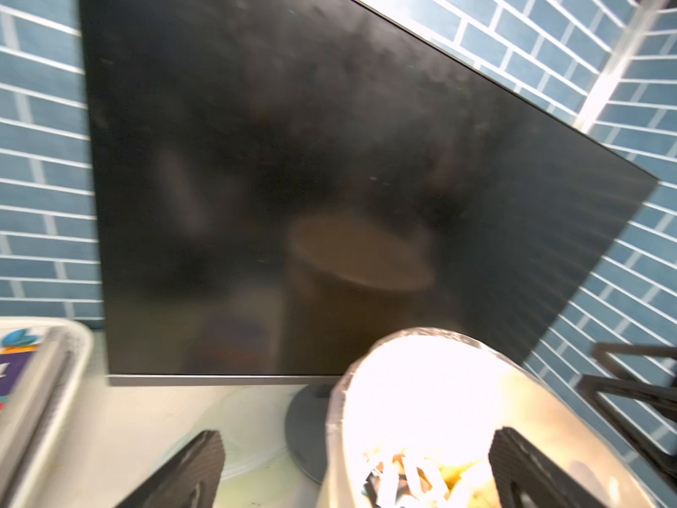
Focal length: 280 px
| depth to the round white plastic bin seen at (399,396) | 30.8 cm |
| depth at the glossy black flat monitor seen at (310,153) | 24.8 cm |
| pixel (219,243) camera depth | 26.3 cm |
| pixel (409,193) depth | 28.5 cm |
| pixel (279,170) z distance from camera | 24.9 cm |
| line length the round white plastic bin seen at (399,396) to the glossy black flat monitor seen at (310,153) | 25.5 cm |
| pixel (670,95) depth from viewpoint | 53.4 cm |
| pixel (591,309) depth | 61.6 cm |
